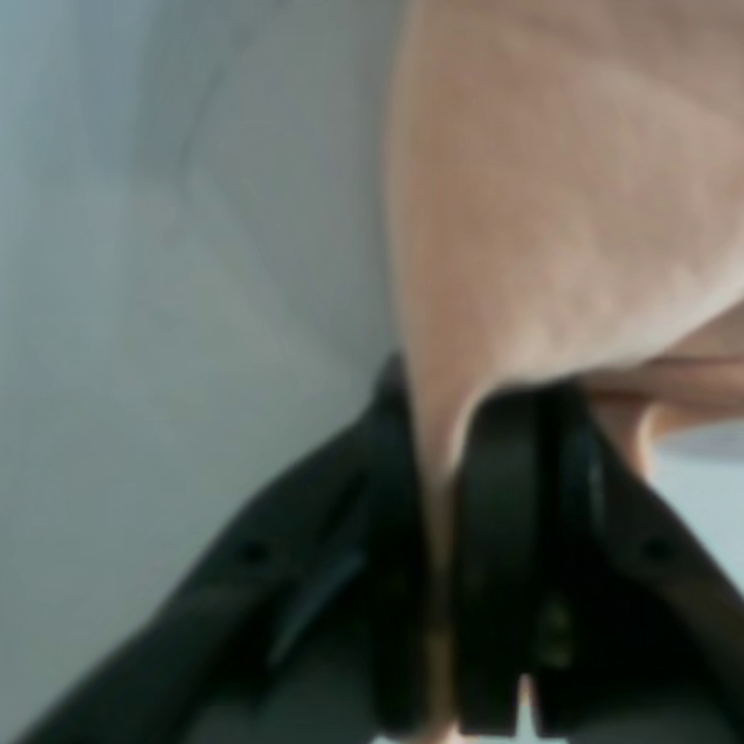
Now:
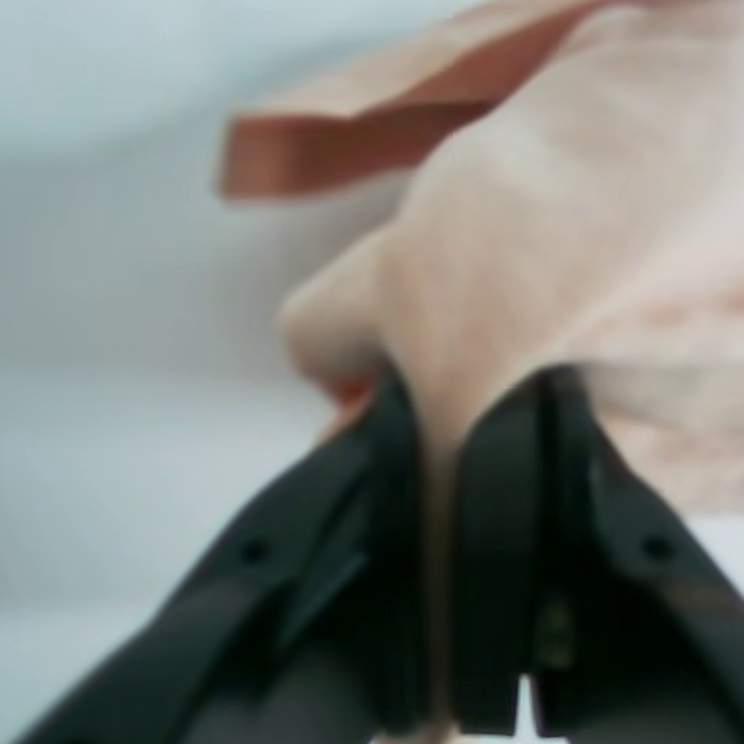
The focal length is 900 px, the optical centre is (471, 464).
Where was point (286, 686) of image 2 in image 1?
on the gripper
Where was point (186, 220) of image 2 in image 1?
out of view
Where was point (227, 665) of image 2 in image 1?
on the gripper
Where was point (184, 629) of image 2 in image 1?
on the gripper
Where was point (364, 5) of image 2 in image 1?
out of view
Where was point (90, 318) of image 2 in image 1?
out of view
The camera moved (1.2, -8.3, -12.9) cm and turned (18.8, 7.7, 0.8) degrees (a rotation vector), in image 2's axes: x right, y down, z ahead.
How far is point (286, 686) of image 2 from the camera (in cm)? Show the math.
Same point in image 1: it moves with the camera, so can't triangulate
Depth ≈ 8.0 cm
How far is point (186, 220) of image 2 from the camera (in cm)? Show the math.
Same point in image 1: out of view, so can't triangulate
Depth ≈ 25.6 cm
